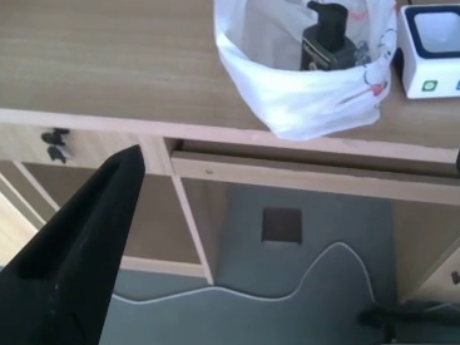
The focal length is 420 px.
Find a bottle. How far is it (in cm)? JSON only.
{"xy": [329, 48], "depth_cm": 45.1}
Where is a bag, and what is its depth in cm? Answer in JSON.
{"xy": [308, 104], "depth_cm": 44.3}
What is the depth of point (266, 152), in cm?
60.8
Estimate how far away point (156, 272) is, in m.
1.146
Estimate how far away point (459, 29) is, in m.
0.528
